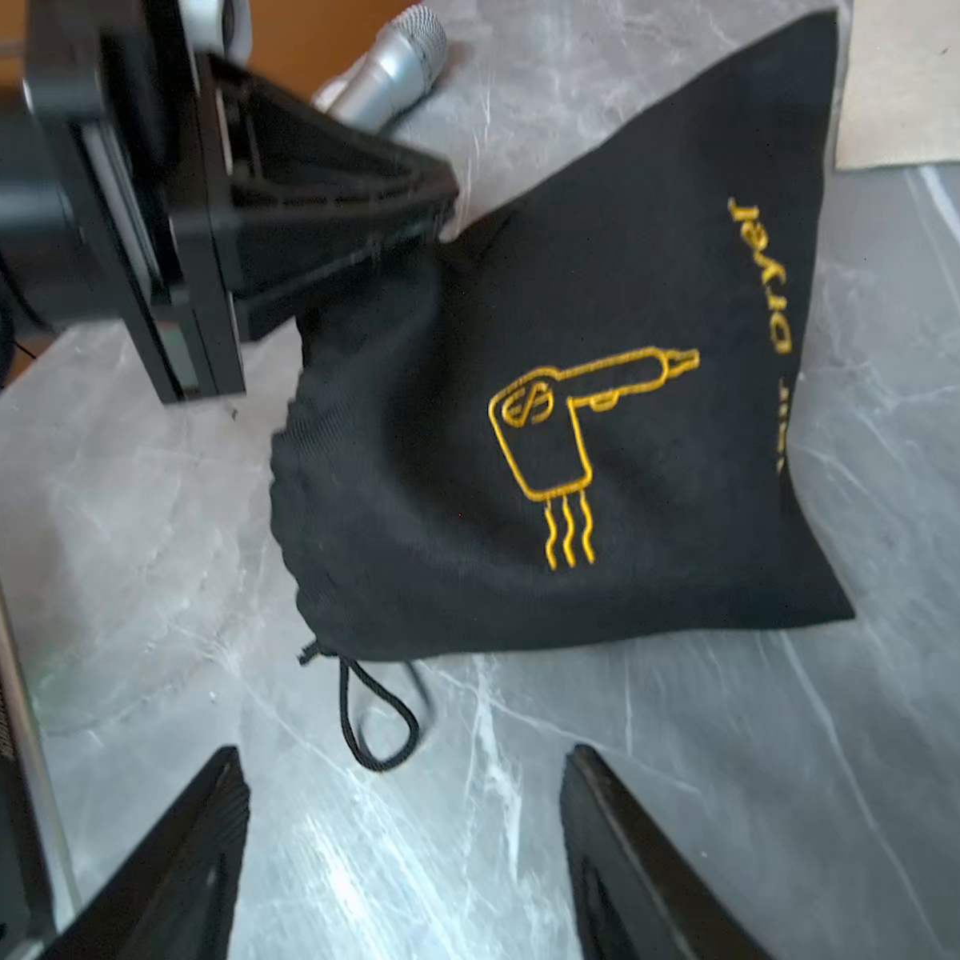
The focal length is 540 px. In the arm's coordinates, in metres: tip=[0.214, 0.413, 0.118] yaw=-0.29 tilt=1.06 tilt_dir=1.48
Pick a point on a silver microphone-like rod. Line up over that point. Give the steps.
Silver microphone-like rod: pixel (394, 58)
Where the gripper would land: (513, 802)
Gap right in the image ≈ -0.032 m
Gap up in the image ≈ 0.414 m
Image right, in the arm's axes = (cos(yaw), sin(yaw)) = (cos(-0.29), sin(-0.29)) = (0.958, -0.286)
Image up, in the arm's axes = (-sin(yaw), cos(yaw)) = (0.286, 0.958)
Move = gap right × image right + gap up × image up = -0.032 × (0.958, -0.286) + 0.414 × (0.286, 0.958) = (0.088, 0.406) m
New position = tip + move = (0.214, 0.413) + (0.088, 0.406) = (0.302, 0.819) m
Length of the move = √(0.088² + 0.406²) = 0.415 m
Lined up before moving (within 0.02 m)? 0.415 ≥ 0.02, so no
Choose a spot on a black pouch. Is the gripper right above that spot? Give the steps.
Black pouch: pixel (610, 334)
Where the gripper would land: (513, 802)
Gap right in the image ≈ 0.055 m
Gap up in the image ≈ 0.119 m
Image right, in the arm's axes = (cos(yaw), sin(yaw)) = (cos(-0.29), sin(-0.29)) = (0.958, -0.286)
Image up, in the arm's axes = (-sin(yaw), cos(yaw)) = (0.286, 0.958)
Move = gap right × image right + gap up × image up = 0.055 × (0.958, -0.286) + 0.119 × (0.286, 0.958) = (0.087, 0.098) m
New position = tip + move = (0.214, 0.413) + (0.087, 0.098) = (0.301, 0.511) m
Length of the move = √(0.087² + 0.098²) = 0.131 m
Lined up (within 0.02 m)? 0.131 ≥ 0.02, so no
